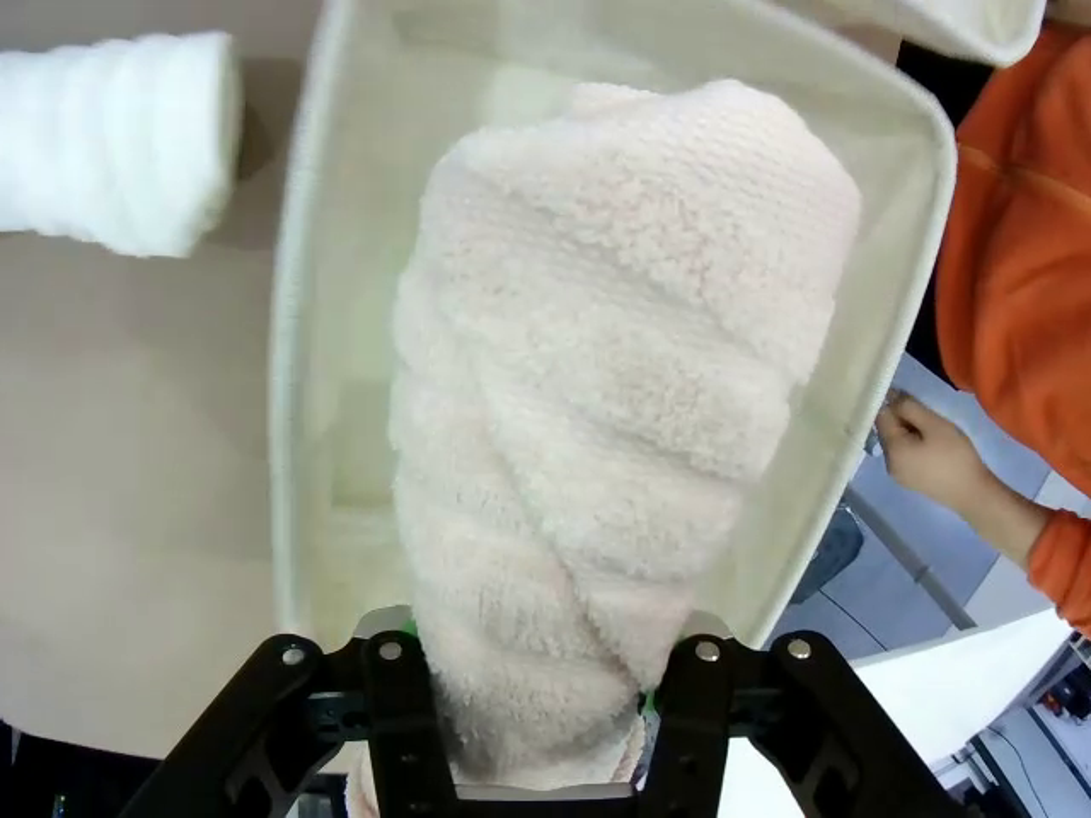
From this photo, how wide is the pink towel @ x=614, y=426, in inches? 2.4 in.
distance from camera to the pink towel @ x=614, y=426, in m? 0.085 m.
